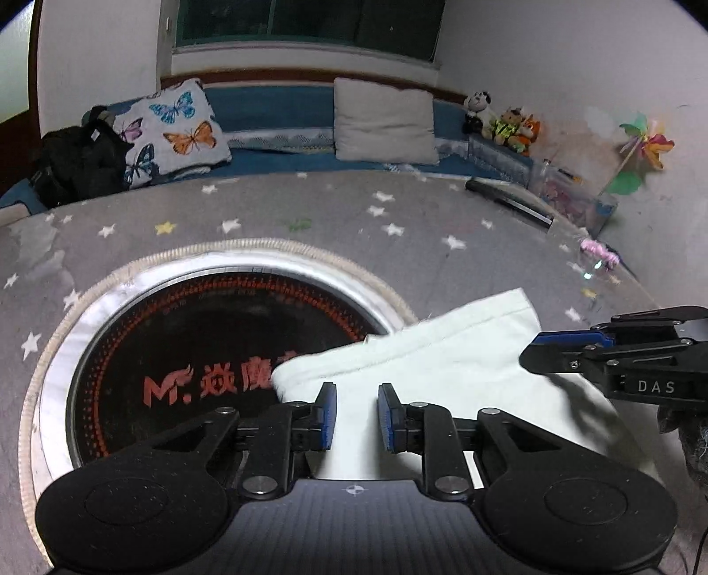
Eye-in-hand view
Which one is farther, camera-wise: the surface at column 231, row 236 or the surface at column 257, row 368?
the surface at column 231, row 236

distance camera the surface at column 437, row 312
In cm, please.
roughly 26.2 cm

Out of the surface at column 224, row 397 and the surface at column 153, row 112, which one is the farther away?
the surface at column 153, row 112

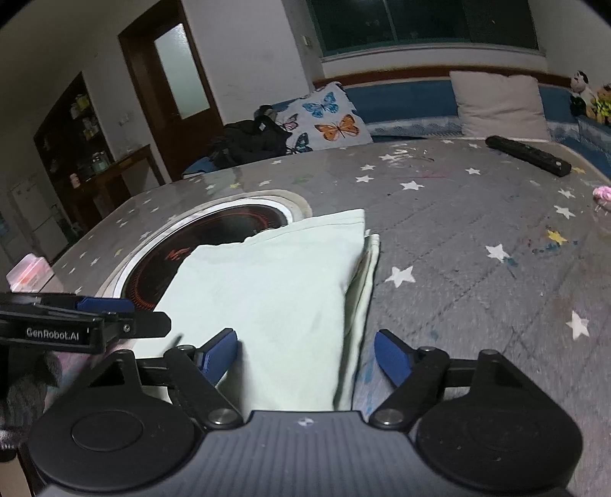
Which one is farther, camera-wise: the surface at column 474, row 344 or the surface at column 406, row 121?
the surface at column 406, row 121

distance camera the surface at column 192, row 152
In cm, please.
roughly 253.5 cm

Out of the surface at column 351, row 144 and the surface at column 323, row 238, which one is the farther away?
the surface at column 351, row 144

